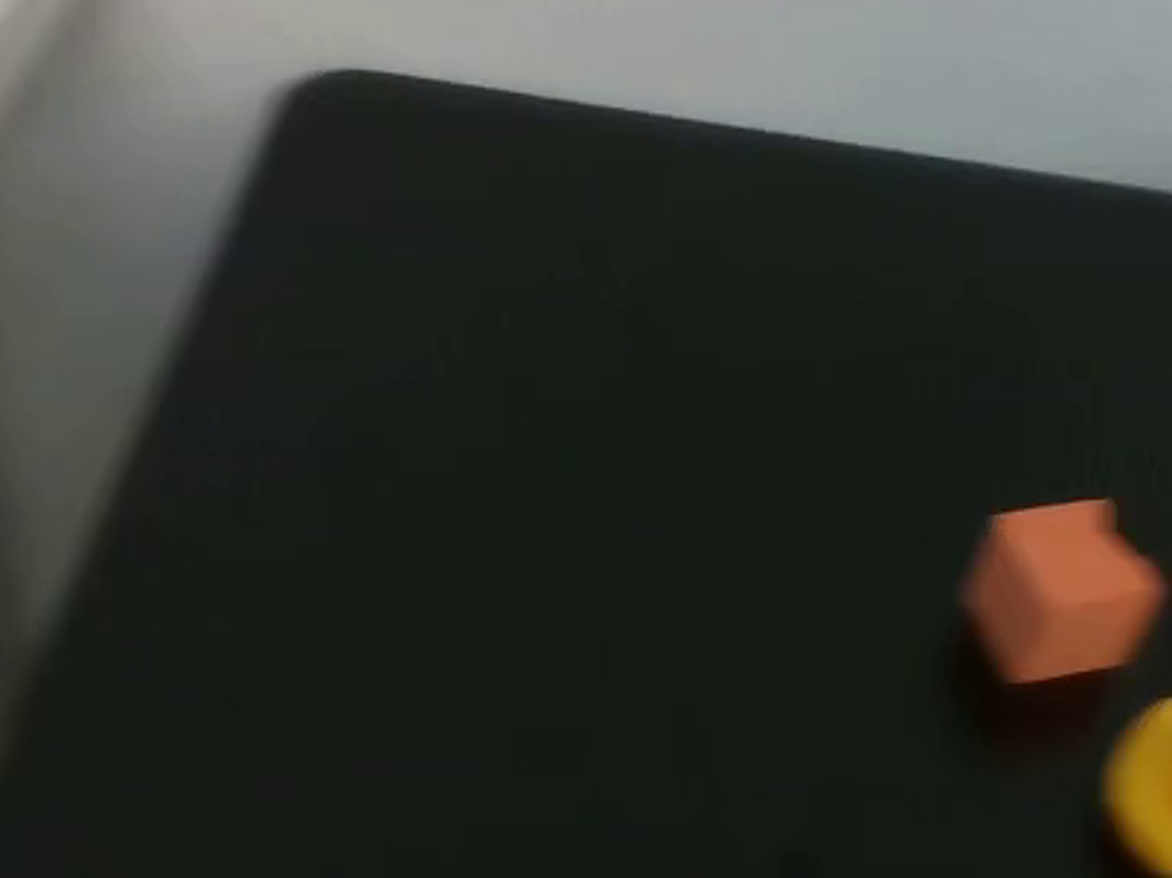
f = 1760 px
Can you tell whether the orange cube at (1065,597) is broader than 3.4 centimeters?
yes

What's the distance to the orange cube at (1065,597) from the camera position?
The distance from the camera to the orange cube at (1065,597) is 53.7 centimeters.

